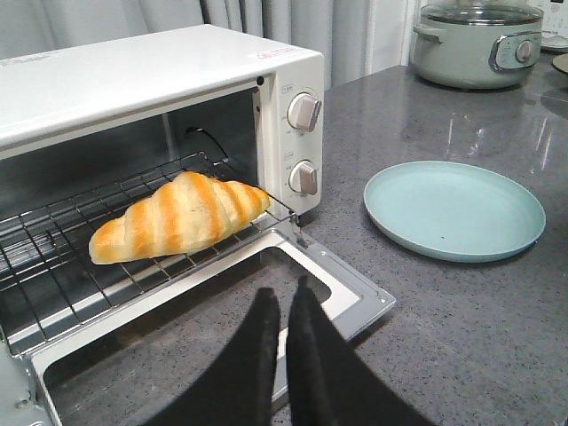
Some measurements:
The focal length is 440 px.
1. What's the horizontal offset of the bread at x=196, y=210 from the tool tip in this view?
My estimate is 3 inches to the left.
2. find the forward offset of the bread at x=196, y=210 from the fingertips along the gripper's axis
About 9 inches.
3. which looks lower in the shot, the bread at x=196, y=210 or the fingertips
In the shot, the fingertips appear lower than the bread at x=196, y=210.
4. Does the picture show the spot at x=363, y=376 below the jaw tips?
Yes.
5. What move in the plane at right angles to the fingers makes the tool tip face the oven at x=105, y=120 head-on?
I'd say 5 inches to the left and 1 inch up.
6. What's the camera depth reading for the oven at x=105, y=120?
Estimated at 12 inches.
